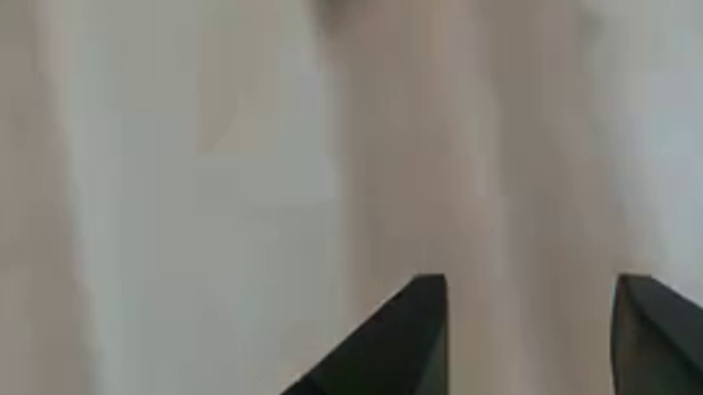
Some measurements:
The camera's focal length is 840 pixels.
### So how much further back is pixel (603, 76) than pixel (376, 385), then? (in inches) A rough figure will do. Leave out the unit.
6

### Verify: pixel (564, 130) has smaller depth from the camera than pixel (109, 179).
Yes

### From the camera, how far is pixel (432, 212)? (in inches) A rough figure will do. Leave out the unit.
10

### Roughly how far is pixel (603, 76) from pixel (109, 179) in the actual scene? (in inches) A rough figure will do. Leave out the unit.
6

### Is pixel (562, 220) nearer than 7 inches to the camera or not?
No

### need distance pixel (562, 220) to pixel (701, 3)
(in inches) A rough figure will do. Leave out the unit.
3

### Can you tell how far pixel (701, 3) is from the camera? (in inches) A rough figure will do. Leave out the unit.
9

